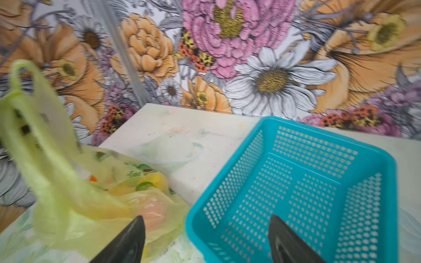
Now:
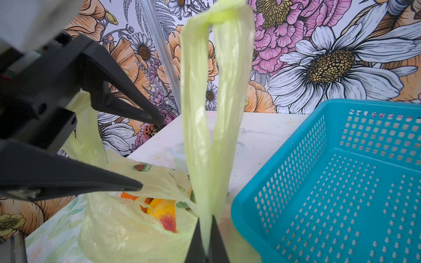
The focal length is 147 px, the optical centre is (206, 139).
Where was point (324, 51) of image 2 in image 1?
[268, 68]
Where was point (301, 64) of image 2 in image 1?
[251, 76]
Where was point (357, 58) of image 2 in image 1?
[290, 78]
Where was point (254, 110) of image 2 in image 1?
[214, 109]
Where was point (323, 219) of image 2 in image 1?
[253, 212]
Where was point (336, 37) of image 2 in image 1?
[276, 58]
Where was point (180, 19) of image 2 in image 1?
[134, 7]
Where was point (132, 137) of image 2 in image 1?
[88, 136]
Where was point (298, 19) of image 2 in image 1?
[249, 37]
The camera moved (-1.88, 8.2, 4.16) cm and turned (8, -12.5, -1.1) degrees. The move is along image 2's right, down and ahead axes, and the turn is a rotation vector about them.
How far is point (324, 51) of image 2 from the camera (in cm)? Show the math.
Same point in image 1: (268, 68)
Lens distortion: small, but non-square pixels can throw off triangulation
Depth by eye ≈ 40.9 cm
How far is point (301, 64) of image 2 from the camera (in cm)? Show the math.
Same point in image 1: (251, 76)
Lens distortion: small, but non-square pixels can throw off triangulation
Depth by eye ≈ 45.3 cm
